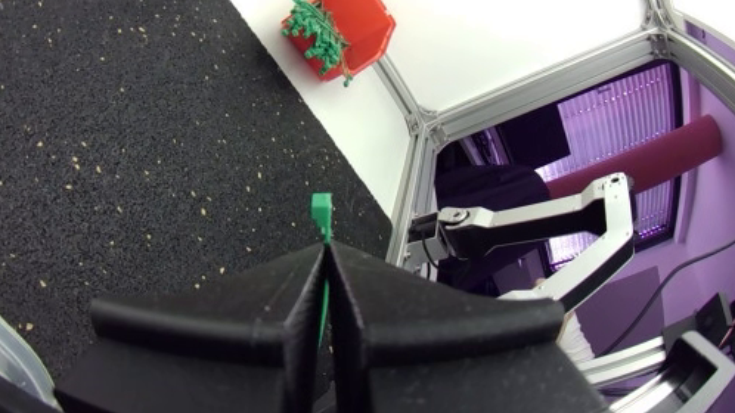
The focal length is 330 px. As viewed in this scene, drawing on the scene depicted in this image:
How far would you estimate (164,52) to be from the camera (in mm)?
279

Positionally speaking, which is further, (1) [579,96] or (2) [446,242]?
(1) [579,96]

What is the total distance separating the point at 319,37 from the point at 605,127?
289.3 centimetres

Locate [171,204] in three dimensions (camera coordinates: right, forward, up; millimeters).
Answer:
(-175, 265, -2)

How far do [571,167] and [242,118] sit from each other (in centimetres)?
299.0

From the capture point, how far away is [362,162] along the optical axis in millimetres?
594

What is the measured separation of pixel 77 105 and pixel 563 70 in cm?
90.1

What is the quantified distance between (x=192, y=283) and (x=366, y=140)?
0.443m

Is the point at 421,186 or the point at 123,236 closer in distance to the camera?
the point at 123,236

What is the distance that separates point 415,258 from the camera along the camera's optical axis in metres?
0.570

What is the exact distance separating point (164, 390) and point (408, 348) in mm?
31

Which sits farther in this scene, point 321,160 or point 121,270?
point 321,160

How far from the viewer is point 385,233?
582mm

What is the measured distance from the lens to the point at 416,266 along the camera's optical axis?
583 millimetres

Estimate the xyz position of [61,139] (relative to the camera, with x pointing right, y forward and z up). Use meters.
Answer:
(-0.241, 0.179, 0.044)

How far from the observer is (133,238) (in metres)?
0.227

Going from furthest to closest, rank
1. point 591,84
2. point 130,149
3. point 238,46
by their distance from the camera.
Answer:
point 591,84 → point 238,46 → point 130,149

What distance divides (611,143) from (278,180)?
306.3 centimetres

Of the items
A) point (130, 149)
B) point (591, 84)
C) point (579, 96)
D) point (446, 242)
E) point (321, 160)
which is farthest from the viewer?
point (579, 96)

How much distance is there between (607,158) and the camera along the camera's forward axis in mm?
2184

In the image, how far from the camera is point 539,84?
709 mm

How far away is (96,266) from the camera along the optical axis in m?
0.193

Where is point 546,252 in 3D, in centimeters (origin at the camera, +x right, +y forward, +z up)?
(201.5, 336.4, -57.2)
